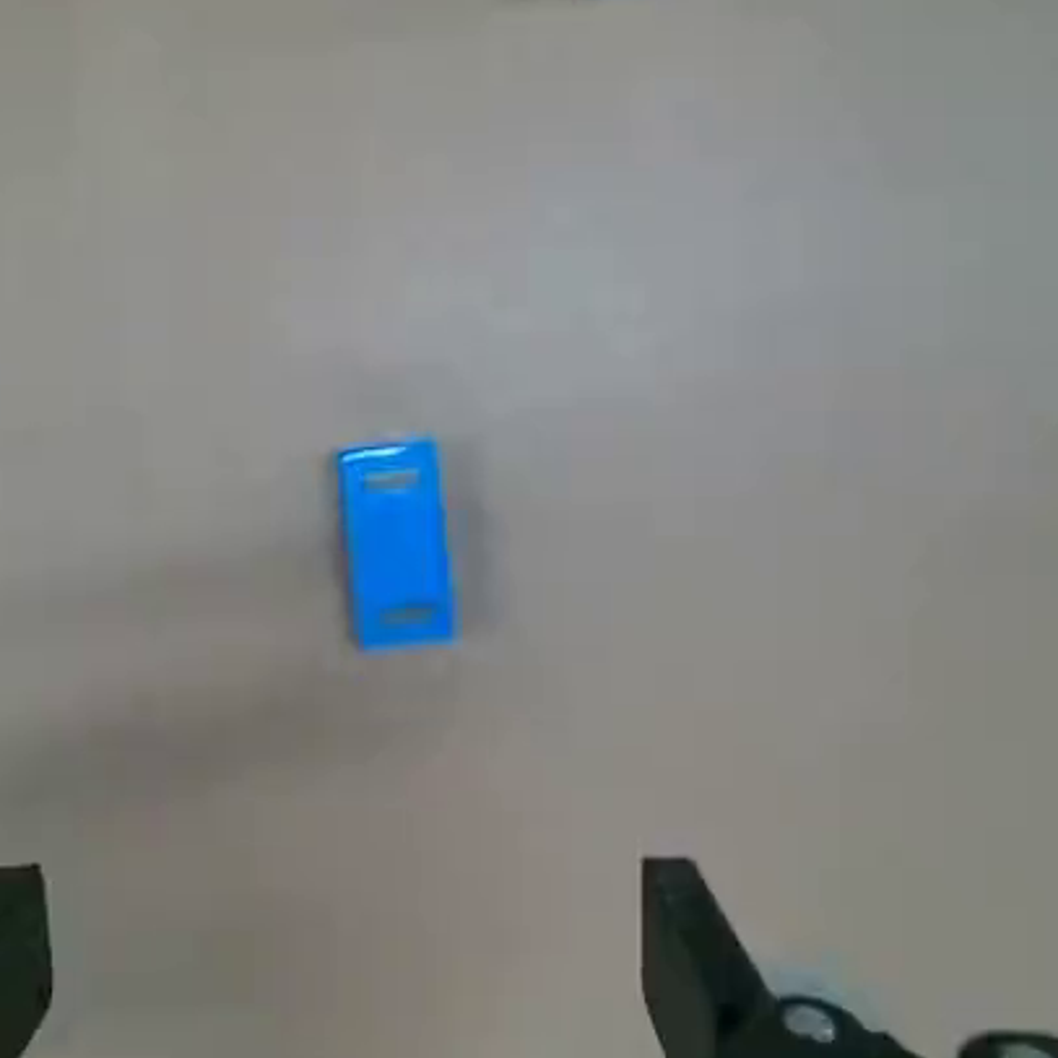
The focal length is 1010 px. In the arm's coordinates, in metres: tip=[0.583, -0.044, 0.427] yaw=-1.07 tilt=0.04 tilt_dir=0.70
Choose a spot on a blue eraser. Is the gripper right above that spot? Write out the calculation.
Blue eraser: at (401, 601)
Going straight down, the gripper lands at: (401, 564)
Gap right in the image ~ 0.000 m
Gap up in the image ~ -0.019 m
Image right, in the arm's axes = (cos(yaw), sin(yaw)) = (cos(-1.07), sin(-1.07)) = (0.480, -0.877)
Image up, in the arm's axes = (-sin(yaw), cos(yaw)) = (0.877, 0.480)
Move = gap right * image right + gap up * image up = 0.000 * (0.480, -0.877) + (-0.019) * (0.877, 0.480) = (-0.017, -0.009) m
Goal = tip + move = (0.583, -0.044) + (-0.017, -0.009) = (0.566, -0.053) m
Length of the move = sqrt((-0.017)**2 + (-0.009)**2) = 0.019 m
Lined up (within 0.02 m)? 0.019 < 0.02, so yes
